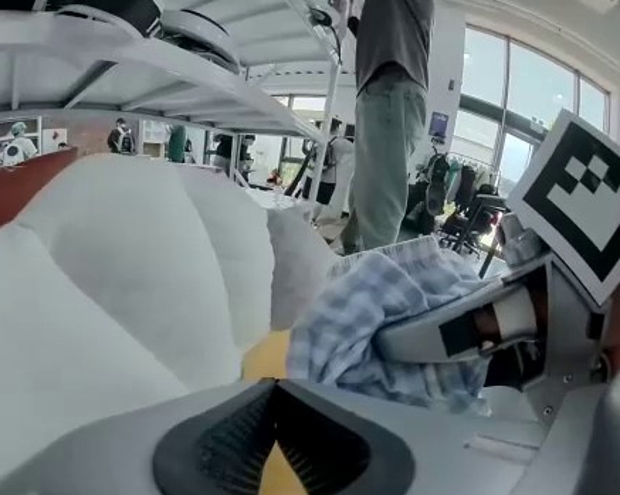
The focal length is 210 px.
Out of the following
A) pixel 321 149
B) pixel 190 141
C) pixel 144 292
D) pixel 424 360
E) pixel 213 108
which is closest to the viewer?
pixel 424 360

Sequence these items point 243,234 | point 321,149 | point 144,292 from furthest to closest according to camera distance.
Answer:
point 321,149 → point 243,234 → point 144,292

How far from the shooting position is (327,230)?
8.854 ft

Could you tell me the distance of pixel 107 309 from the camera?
0.130 metres

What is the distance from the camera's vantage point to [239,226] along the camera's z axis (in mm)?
386

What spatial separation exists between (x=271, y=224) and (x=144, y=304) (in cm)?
36.4

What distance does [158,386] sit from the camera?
5.59 inches

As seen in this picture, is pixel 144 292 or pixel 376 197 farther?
pixel 376 197

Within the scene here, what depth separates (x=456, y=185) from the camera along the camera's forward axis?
332.4cm

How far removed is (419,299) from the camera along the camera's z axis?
147mm

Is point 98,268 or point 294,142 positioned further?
point 294,142

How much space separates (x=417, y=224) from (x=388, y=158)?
10.148ft

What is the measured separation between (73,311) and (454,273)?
0.294m

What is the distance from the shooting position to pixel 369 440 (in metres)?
0.046

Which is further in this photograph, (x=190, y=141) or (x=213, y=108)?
(x=190, y=141)

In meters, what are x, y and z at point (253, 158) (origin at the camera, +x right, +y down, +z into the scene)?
(-1.133, -1.901, 4.303)

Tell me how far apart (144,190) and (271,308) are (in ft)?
1.108

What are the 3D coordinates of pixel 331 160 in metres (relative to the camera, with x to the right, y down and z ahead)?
(0.346, -1.335, 3.299)

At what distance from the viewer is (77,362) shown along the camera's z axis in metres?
0.079

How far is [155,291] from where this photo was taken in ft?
0.616

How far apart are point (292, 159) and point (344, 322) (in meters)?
4.545

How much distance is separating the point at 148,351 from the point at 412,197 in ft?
12.405

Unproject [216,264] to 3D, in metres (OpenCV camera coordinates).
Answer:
(-0.144, 0.024, 0.309)
